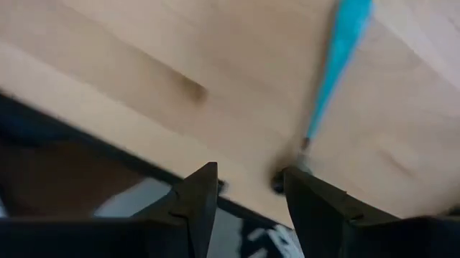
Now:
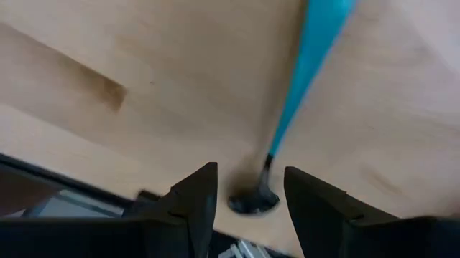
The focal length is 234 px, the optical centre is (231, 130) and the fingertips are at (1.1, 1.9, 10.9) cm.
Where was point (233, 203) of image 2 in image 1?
[275, 183]
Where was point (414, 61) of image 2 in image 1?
[409, 68]
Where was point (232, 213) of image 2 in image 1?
[273, 194]
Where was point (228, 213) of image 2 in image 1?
[269, 195]
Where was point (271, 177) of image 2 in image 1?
[308, 158]
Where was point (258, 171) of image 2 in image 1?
[296, 153]
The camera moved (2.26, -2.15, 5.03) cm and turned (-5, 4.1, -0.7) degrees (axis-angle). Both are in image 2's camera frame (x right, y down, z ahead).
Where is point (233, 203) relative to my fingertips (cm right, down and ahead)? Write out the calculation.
Same point in image 1: (275, 183)
Lens distortion: small
Without the rotation = (275, 183) rotated by (5, -4.1, 0.7) degrees = (257, 162)
Shift in y = 162 - 203 = -41 px
Pixels from centre = 162 - 130 = 32 px
Depth = (focal length * move down - pixels from centre * move ahead) / shift = (234 * (-2.15) - 32 * 5.03) / (-41) = (-503.1 - 160.96) / (-41) = -664.06 / (-41) = 16.2 cm
Right of the camera = (x - centre x) * depth / focal length = (233 - 231) * 16.2 / 234 = 0.1 cm
Down from the camera = (y - centre y) * depth / focal length = (203 - 130) * 16.2 / 234 = 5.1 cm
From the fingertips = (right, down, depth) - fingertips = (0.1, 5.1, 16.2) - (1.1, 1.9, 10.9) = (-1.0, 3.2, 5.3) cm
Would the fingertips close on that exact spot? no
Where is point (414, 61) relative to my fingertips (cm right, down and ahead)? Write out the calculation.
Same point in image 1: (409, 68)
Lens distortion: small
Without the rotation = (409, 68) rotated by (5, -4.1, 0.7) degrees = (389, 51)
Shift in x = 389 - 414 = -25 px
Pixels from centre = 389 - 231 = 158 px
Depth = (focal length * move right - pixels from centre * move ahead) / shift = (234 * 2.26 - 158 * 5.03) / (-25) = (528.84 - 794.74) / (-25) = -265.9 / (-25) = 10.6 cm
Right of the camera = (x - centre x) * depth / focal length = (414 - 231) * 10.6 / 234 = 8.3 cm
Down from the camera = (y - centre y) * depth / focal length = (61 - 130) * 10.6 / 234 = -3.1 cm
From the fingertips = (right, down, depth) - fingertips = (8.3, -3.1, 10.6) - (1.1, 1.9, 10.9) = (7.2, -5.0, -0.3) cm
Would the fingertips close on that exact spot? no
